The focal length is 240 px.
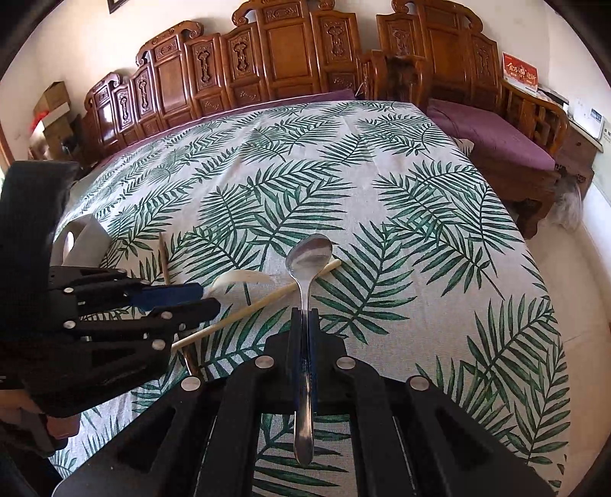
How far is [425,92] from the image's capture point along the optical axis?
46.7 centimetres

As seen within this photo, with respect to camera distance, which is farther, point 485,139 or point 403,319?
point 485,139

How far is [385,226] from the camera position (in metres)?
0.20

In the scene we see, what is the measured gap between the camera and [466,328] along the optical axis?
0.13 meters

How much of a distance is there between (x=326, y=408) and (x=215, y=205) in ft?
0.82

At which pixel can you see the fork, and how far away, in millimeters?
[241, 279], 189 millimeters

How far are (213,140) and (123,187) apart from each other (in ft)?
0.75

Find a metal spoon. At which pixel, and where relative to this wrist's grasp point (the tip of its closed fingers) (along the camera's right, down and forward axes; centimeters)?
(307, 260), offset (0.1, -3.5, 1.3)

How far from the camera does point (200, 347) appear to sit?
155 mm

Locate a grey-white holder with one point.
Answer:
[82,239]

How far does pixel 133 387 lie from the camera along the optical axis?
7.0 centimetres

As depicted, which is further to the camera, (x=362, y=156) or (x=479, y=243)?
(x=362, y=156)

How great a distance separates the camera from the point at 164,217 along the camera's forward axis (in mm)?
267

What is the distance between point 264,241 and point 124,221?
0.836ft

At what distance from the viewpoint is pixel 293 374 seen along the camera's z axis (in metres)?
0.08

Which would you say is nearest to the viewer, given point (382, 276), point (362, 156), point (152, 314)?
point (152, 314)

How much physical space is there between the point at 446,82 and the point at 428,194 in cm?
113.5

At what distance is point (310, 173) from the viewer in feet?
0.90

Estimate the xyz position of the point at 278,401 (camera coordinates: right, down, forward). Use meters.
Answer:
(-0.008, 0.047, 0.067)

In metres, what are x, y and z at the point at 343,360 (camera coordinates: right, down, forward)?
(0.015, 0.038, 0.081)
